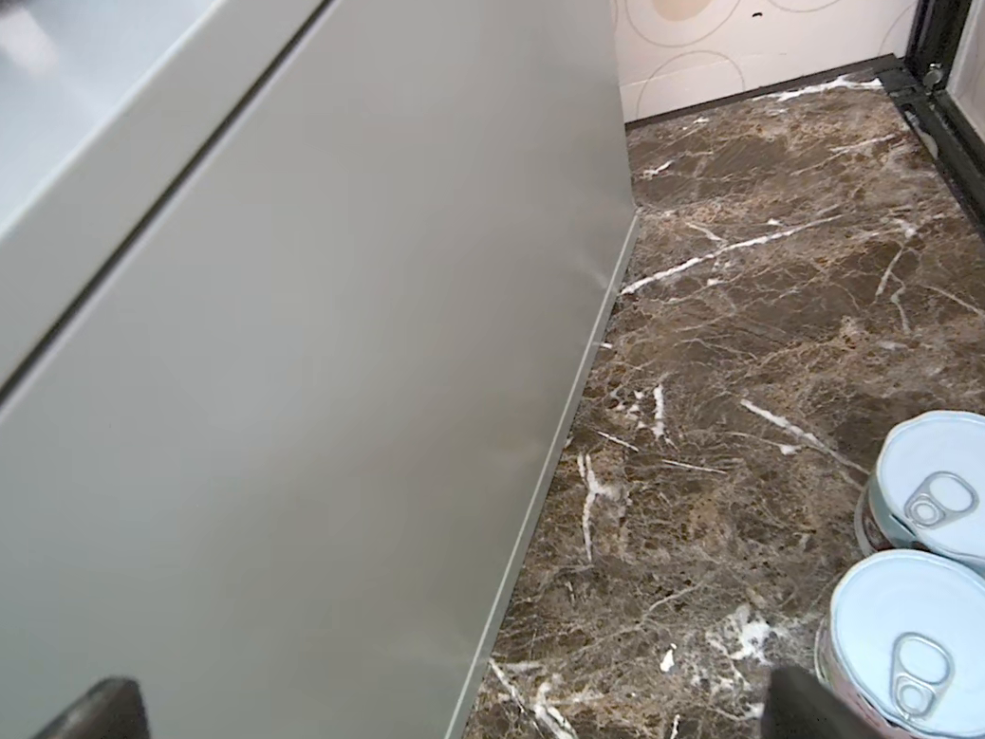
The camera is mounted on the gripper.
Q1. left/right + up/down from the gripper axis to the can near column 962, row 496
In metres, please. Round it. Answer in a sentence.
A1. Move the gripper 0.25 m right and 0.11 m down.

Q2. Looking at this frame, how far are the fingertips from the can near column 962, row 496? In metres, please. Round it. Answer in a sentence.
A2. It measures 0.32 m.

